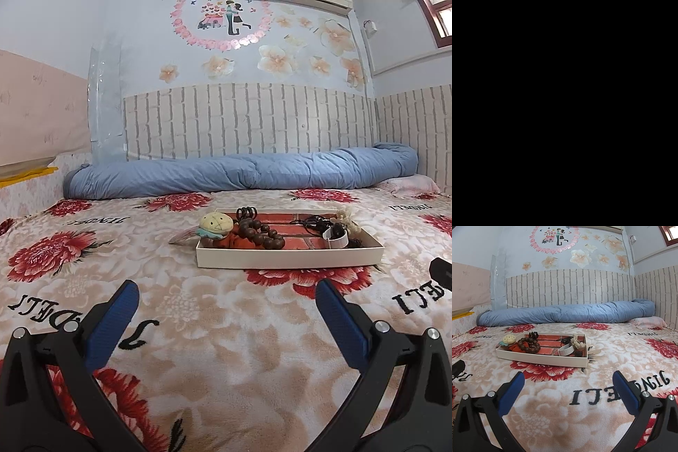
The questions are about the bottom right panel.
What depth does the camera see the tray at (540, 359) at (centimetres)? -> 31.8
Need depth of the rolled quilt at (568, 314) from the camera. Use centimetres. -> 92.0
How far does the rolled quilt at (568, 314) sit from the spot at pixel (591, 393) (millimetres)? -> 785
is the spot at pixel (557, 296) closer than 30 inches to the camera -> no
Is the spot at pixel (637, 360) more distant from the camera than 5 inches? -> yes
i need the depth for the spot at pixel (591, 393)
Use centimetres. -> 20.8
